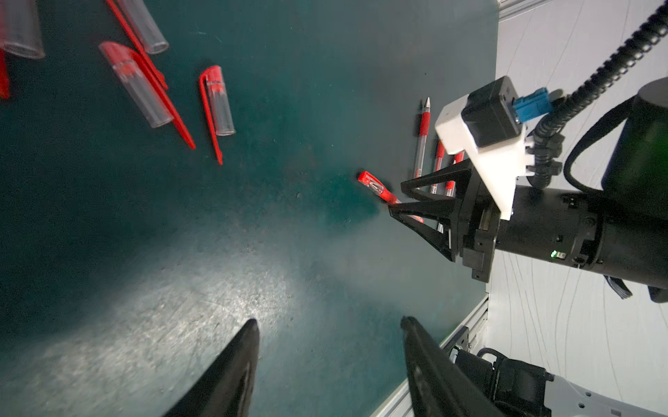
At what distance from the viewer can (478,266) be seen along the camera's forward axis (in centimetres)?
20.0

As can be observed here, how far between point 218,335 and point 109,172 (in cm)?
10.5

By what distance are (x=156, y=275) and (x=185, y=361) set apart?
5.2cm

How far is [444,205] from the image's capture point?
9.16 inches

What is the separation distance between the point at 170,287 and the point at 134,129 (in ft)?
0.258

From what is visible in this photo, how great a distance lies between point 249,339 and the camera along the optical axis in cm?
8.5

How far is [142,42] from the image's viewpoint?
11.3cm

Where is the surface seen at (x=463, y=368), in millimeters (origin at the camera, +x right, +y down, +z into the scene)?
(241, 286, 425)

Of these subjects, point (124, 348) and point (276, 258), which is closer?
point (124, 348)

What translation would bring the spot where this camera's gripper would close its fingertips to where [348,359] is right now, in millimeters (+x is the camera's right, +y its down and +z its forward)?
(18, 100, 143)

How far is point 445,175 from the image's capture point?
0.816ft

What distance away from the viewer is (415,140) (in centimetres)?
31.8

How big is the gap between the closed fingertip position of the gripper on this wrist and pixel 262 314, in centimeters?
9.1

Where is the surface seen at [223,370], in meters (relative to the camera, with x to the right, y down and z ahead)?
(-0.031, 0.046, 0.068)

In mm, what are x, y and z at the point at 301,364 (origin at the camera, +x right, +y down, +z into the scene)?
(-25, 127, 196)

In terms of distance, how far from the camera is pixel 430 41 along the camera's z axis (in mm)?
335

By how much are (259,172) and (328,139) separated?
72mm

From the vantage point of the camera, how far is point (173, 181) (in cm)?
12.6

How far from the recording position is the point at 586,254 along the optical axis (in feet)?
0.560

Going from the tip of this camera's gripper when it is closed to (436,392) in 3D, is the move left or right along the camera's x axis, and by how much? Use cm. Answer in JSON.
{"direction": "right", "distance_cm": 3.2}

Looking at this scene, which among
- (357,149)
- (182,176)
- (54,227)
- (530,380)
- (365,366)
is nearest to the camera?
(54,227)

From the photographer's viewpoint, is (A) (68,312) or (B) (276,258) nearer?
(A) (68,312)

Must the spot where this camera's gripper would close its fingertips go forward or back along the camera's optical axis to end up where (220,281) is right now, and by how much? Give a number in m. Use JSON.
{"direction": "forward", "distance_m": 0.051}

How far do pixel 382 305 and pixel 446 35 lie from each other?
395 millimetres

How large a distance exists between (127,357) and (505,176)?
0.240 metres

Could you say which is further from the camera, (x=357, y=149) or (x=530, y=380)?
(x=530, y=380)

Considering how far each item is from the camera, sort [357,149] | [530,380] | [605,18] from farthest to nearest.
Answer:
[605,18] → [530,380] → [357,149]
